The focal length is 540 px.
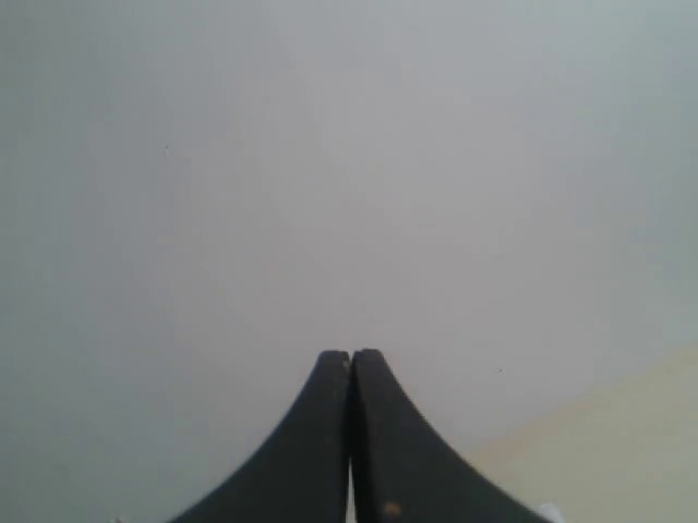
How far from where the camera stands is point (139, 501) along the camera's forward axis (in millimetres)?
709

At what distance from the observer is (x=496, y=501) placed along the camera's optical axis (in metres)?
0.07

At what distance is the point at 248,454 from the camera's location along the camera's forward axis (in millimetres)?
690

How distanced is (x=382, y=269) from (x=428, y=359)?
131 millimetres

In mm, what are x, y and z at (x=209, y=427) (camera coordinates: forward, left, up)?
(681, 173, -233)

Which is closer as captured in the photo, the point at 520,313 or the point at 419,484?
the point at 419,484

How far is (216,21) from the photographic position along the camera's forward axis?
564 millimetres

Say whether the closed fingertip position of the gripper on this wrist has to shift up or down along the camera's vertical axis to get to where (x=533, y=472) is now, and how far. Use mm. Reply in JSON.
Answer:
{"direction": "down", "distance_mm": 221}

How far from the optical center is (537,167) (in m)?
0.60

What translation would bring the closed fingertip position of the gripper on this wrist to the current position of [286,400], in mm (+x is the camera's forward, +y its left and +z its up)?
(553, 78, -163)

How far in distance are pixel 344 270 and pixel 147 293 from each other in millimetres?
233

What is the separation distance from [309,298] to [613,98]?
0.40 m

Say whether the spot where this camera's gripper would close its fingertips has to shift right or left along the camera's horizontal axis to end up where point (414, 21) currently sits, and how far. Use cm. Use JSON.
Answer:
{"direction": "right", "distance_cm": 6.9}

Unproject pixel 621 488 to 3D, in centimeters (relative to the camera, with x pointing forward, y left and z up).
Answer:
(51.2, -25.9, -23.2)

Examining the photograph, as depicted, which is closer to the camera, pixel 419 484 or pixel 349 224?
pixel 419 484

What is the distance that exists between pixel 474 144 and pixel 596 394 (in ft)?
1.16

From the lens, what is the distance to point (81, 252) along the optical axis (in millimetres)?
623

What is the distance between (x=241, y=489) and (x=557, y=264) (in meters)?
0.62

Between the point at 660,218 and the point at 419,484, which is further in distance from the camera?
the point at 660,218

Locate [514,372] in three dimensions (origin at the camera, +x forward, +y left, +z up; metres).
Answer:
(0.671, -0.207, -0.160)

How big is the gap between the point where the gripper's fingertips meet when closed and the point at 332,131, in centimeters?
49.7

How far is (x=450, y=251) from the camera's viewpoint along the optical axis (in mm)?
628

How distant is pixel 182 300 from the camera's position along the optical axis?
0.64 metres

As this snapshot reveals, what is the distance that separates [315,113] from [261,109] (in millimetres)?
59

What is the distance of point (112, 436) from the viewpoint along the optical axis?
2.243 ft
